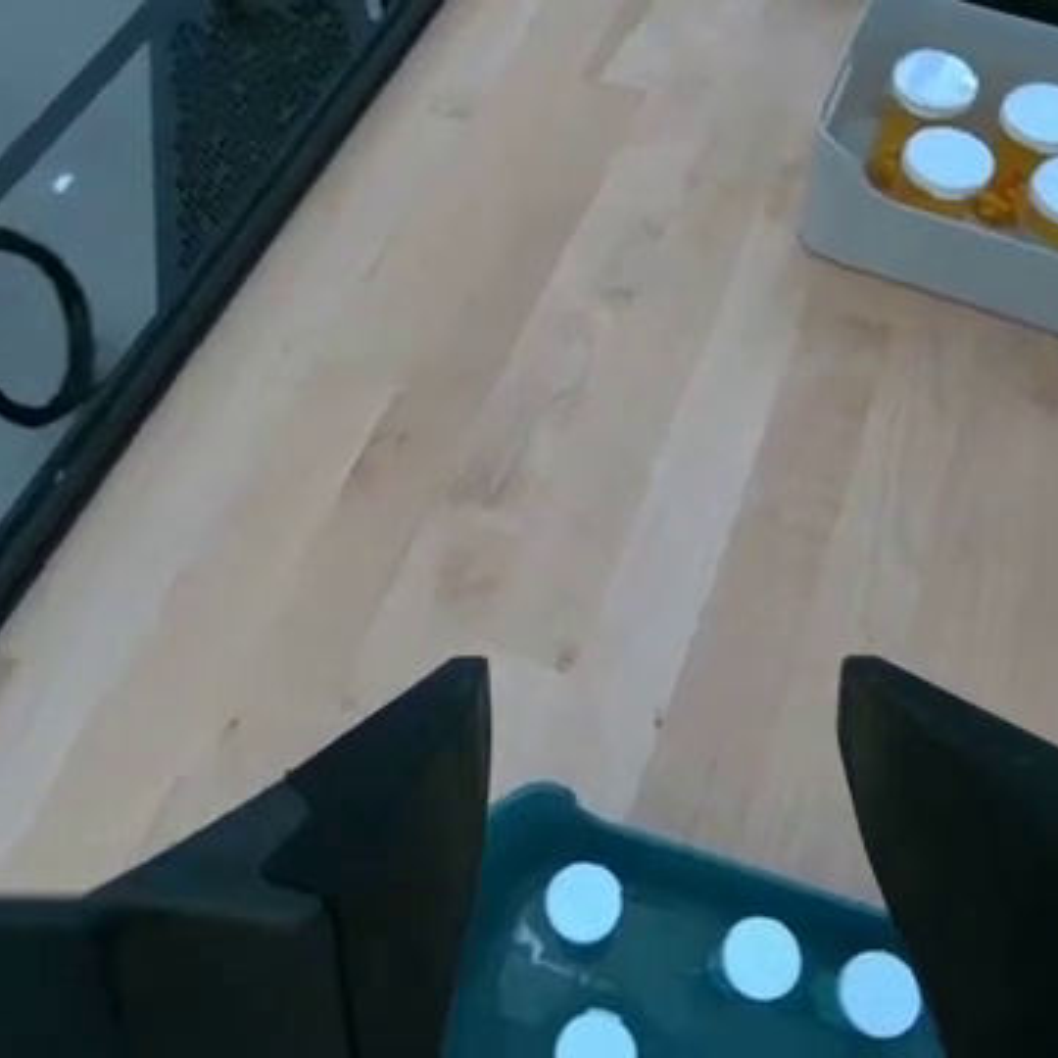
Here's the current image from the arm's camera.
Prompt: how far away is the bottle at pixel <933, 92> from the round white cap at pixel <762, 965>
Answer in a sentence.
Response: It comes to 17.4 inches.

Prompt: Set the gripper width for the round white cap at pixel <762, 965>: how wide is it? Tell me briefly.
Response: 1.1 inches

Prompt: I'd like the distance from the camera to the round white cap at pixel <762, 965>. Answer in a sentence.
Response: Its depth is about 12.6 inches.

